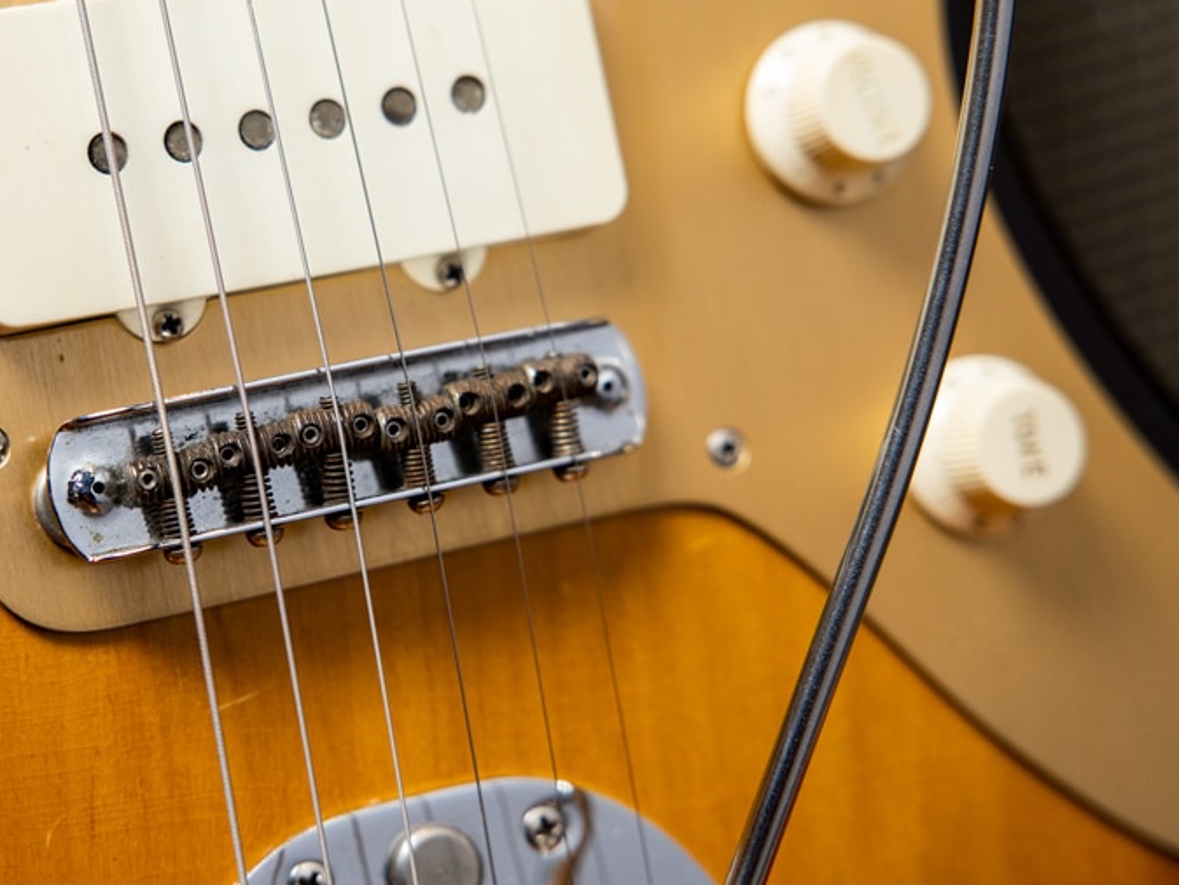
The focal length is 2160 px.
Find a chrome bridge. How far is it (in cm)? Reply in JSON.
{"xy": [341, 443], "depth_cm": 28.8}
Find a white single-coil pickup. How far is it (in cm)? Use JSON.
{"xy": [369, 35], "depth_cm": 30.5}
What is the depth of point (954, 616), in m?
0.33
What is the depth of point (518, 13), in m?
0.32
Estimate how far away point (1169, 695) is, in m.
0.34
